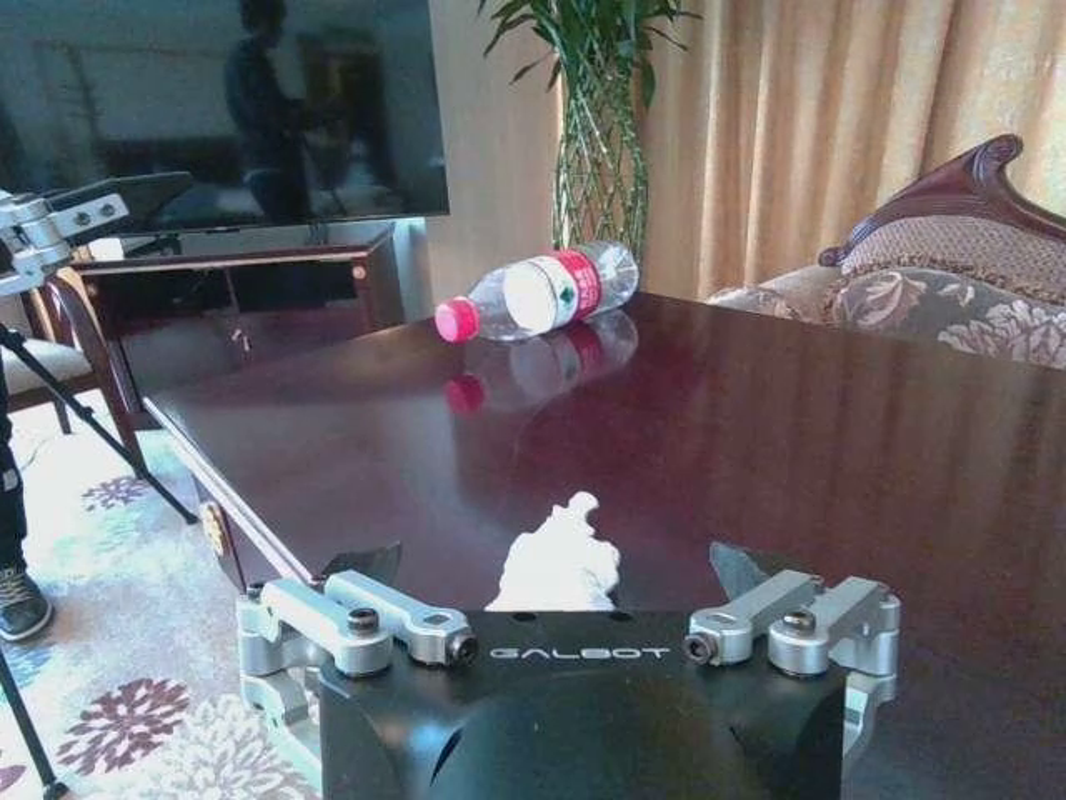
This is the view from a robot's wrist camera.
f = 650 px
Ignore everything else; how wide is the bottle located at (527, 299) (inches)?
2.3 inches
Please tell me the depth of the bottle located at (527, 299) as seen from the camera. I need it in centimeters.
53.7 centimeters
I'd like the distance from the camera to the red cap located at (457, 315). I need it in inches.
19.4 inches
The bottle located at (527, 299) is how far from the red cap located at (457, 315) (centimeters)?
7.2 centimeters
